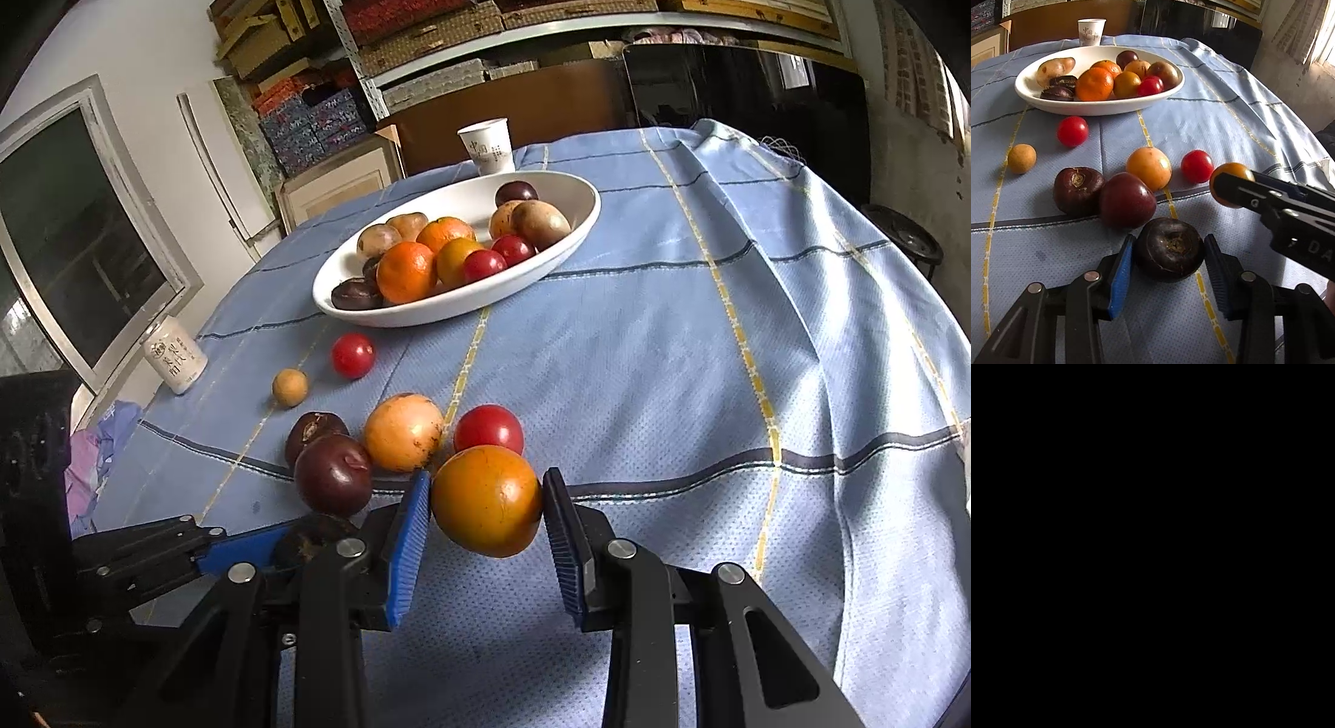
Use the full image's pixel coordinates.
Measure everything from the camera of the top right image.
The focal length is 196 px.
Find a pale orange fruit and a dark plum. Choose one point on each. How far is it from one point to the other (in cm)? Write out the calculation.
Pale orange fruit: at (1149, 168), depth: about 14.9 cm
Dark plum: at (1127, 199), depth: about 12.1 cm
Gap across the image: about 2.5 cm
Depth gap = 14.9 - 12.1 = 2.8 cm
Distance = sqrt(gap across the image^2 + depth gap^2) = sqrt(2.5^2 + 2.8^2) = 3.8 cm
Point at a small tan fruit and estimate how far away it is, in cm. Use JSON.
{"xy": [1021, 159], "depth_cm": 13.2}
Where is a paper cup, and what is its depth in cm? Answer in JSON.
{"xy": [1091, 31], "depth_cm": 32.9}
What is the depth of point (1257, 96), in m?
0.356
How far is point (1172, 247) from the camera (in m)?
0.114
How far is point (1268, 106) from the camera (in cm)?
35.1
